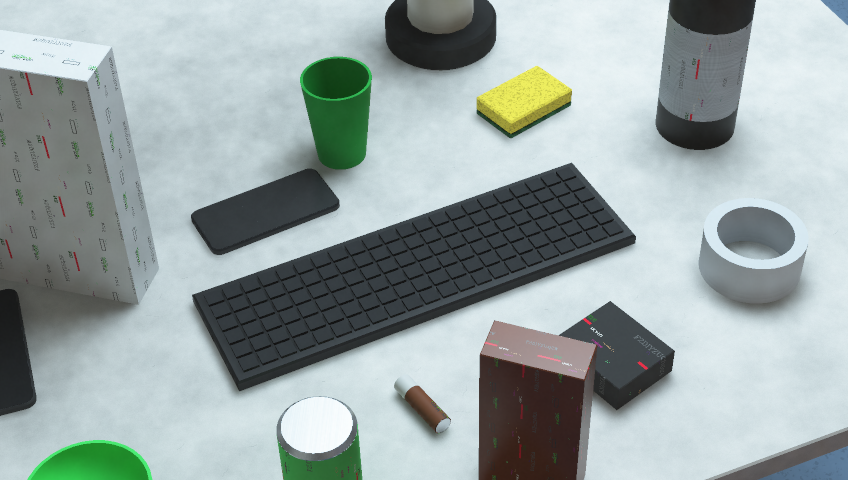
How far does the camera sit from the cup @ [338, 116]?
A: 1.50 m
B: 2.81 m
Answer:
A: 1.50 m
Now find how far the sponge @ [523, 101] is from the box @ [534, 404].
A: 0.90 m
B: 0.32 m
C: 0.19 m
D: 0.53 m
Answer:
D: 0.53 m
How far away from the viewer does the sponge @ [523, 101] sit?
A: 0.50 m
B: 1.61 m
C: 0.89 m
Answer:
B: 1.61 m
Estimate how far from the lens the box @ [534, 404] is.
A: 1.79 m
B: 1.16 m
C: 2.75 m
D: 0.75 m
Answer:
B: 1.16 m
closer one? point [569, 384] / point [772, 297]
A: point [569, 384]
B: point [772, 297]
Answer:
A: point [569, 384]
